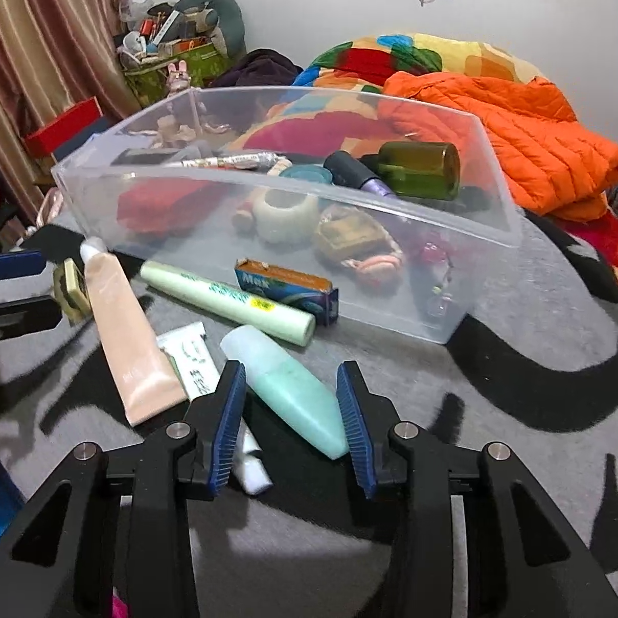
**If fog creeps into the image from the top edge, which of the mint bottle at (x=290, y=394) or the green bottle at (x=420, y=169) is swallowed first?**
The green bottle.

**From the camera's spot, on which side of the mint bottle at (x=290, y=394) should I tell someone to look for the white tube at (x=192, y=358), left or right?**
Left.

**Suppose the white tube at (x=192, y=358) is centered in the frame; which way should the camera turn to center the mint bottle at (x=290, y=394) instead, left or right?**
Right.

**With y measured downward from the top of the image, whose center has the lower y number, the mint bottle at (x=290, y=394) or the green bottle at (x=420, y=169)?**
The green bottle.

